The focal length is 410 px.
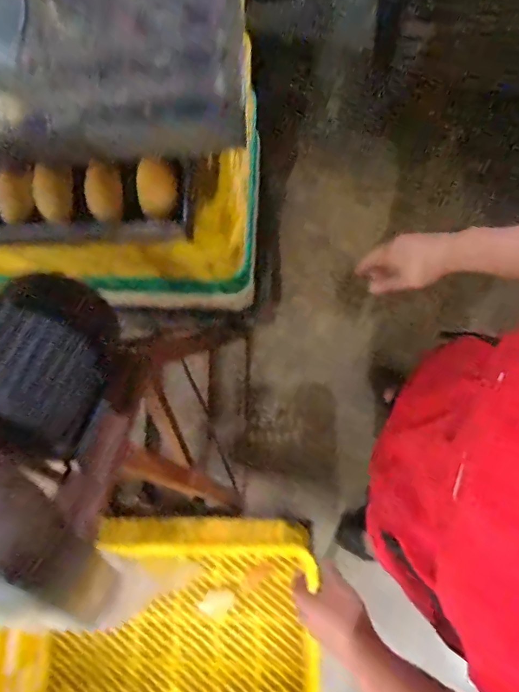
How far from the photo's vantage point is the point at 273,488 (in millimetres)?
1155

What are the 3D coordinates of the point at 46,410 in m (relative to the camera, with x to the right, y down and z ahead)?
(-0.500, 0.149, 0.985)

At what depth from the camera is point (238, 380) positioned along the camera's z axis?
3.898ft

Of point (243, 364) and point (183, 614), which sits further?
point (243, 364)

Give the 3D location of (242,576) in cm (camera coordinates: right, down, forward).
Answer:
(-3.8, 52.5, 99.1)

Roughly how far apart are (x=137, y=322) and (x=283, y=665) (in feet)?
2.844

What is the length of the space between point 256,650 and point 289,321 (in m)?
0.783

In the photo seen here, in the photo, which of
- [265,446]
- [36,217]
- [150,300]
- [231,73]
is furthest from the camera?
[265,446]

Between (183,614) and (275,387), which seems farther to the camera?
(275,387)

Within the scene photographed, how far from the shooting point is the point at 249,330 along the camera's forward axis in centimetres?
117.4

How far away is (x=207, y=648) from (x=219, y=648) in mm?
28

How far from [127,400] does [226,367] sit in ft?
0.918

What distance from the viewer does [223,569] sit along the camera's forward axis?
3.263ft

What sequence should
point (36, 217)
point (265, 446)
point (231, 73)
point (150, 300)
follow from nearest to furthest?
point (231, 73)
point (36, 217)
point (150, 300)
point (265, 446)

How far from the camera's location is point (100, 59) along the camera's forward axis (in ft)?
1.434

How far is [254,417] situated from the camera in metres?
1.186

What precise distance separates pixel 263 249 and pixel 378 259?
2.020ft

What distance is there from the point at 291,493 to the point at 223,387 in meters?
0.346

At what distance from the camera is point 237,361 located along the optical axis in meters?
1.188

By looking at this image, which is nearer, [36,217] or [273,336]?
[36,217]

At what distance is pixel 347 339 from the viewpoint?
119.9 cm

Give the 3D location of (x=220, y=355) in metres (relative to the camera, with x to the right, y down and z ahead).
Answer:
(-0.110, 0.024, 1.174)

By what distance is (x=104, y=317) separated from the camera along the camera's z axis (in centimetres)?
106.1
